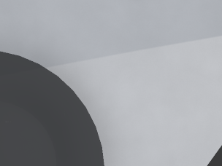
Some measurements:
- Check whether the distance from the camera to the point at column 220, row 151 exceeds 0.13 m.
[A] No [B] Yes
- [B] Yes
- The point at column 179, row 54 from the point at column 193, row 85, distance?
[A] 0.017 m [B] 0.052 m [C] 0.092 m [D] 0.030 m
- [D] 0.030 m
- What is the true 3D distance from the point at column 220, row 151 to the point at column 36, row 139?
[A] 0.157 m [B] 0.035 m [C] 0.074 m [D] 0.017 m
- [A] 0.157 m
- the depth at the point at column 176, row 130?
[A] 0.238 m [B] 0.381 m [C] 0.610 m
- [A] 0.238 m
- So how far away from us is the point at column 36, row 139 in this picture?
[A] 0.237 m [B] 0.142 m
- [A] 0.237 m
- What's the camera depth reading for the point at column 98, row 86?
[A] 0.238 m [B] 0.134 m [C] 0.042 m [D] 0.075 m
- [A] 0.238 m
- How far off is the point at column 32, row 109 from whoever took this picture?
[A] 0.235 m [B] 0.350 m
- [A] 0.235 m
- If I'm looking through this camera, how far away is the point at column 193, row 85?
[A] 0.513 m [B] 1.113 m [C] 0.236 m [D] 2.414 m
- [C] 0.236 m
